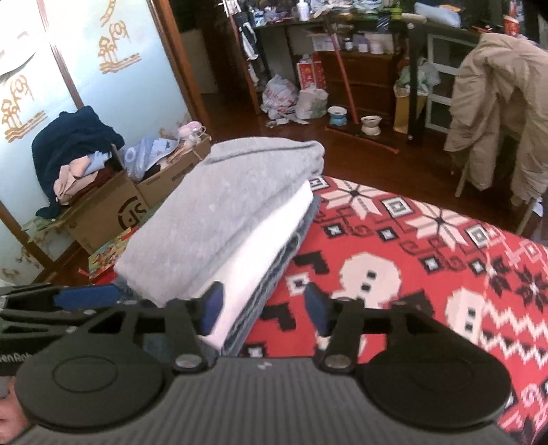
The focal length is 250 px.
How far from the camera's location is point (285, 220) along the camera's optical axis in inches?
10.17

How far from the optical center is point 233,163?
0.275 metres

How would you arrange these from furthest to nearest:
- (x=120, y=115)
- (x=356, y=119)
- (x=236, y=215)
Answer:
(x=356, y=119) > (x=120, y=115) > (x=236, y=215)

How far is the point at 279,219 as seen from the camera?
25.6cm

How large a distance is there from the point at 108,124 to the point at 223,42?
1.606 metres

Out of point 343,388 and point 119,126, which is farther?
point 119,126

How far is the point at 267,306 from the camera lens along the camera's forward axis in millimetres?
268

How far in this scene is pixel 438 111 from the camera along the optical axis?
1.255 metres

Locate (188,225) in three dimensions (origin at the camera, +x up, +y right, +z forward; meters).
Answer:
(0.000, -0.070, 0.228)

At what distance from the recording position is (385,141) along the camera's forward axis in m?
1.349

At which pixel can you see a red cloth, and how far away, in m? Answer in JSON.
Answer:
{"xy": [411, 245], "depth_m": 0.278}

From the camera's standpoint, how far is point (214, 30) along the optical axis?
2.025m

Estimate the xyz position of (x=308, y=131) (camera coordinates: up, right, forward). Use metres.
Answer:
(0.645, 0.307, 1.642)

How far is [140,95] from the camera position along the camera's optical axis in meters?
1.306

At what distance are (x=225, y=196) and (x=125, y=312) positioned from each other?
17.7cm

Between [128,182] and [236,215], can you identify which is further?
[128,182]

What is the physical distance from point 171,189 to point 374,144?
1205 mm

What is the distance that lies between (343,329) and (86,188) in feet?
4.059
